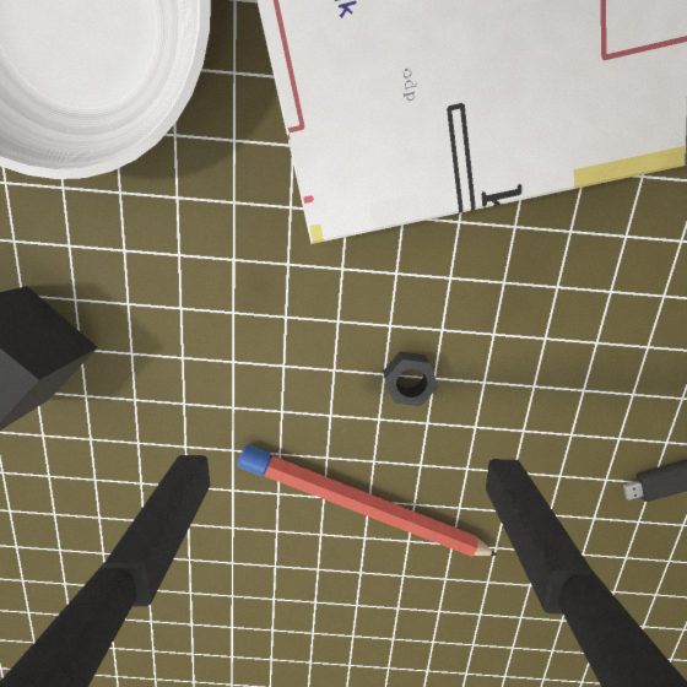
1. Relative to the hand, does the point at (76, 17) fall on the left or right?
left
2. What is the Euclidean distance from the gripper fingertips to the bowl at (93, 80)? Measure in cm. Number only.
15.7
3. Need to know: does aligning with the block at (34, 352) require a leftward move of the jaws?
yes
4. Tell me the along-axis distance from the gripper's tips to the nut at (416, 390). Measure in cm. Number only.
6.1
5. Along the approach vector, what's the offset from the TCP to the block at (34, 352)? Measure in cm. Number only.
3.8
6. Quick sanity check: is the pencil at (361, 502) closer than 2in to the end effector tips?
no
